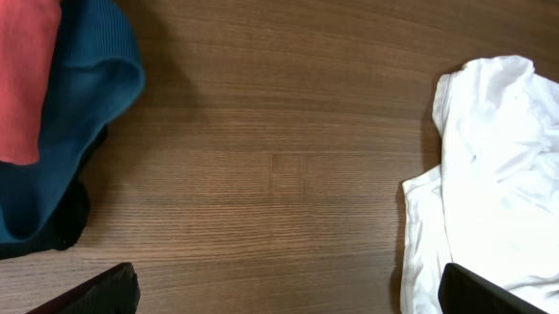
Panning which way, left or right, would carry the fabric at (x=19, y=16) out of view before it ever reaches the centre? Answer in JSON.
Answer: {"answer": "right"}
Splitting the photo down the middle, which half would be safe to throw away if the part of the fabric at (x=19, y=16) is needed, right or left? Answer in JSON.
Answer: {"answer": "right"}
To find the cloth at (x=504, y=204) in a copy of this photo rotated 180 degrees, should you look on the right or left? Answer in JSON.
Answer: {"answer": "left"}
